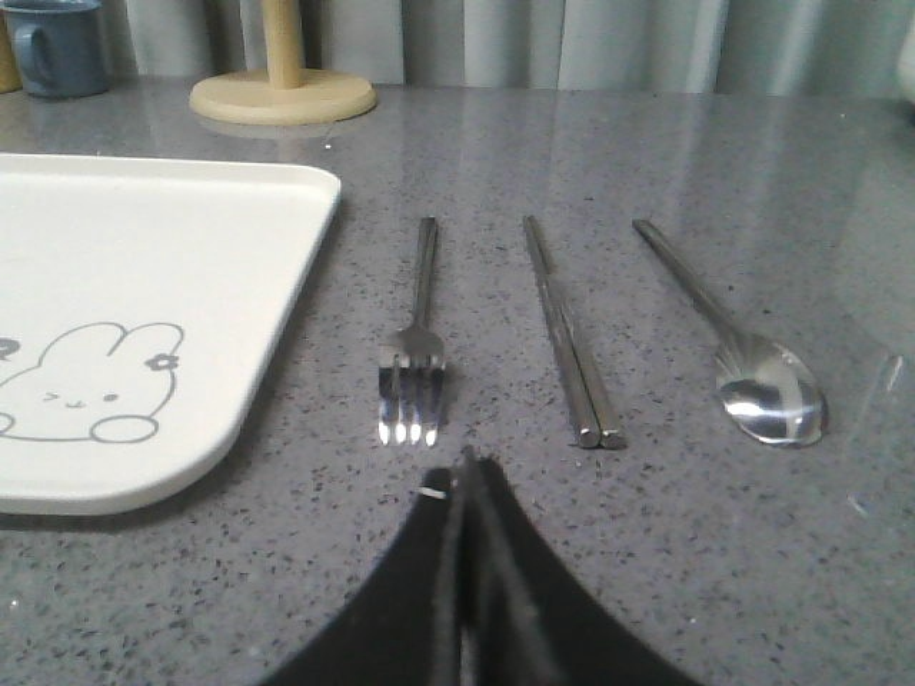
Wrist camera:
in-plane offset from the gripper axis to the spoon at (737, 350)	10.7 centimeters right; 3.5 centimeters down
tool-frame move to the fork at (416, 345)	1.8 centimeters left; 2.7 centimeters down; 14.3 centimeters forward
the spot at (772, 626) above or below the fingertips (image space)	below
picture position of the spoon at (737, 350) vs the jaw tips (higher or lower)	higher
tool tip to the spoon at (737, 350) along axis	15.9 centimeters
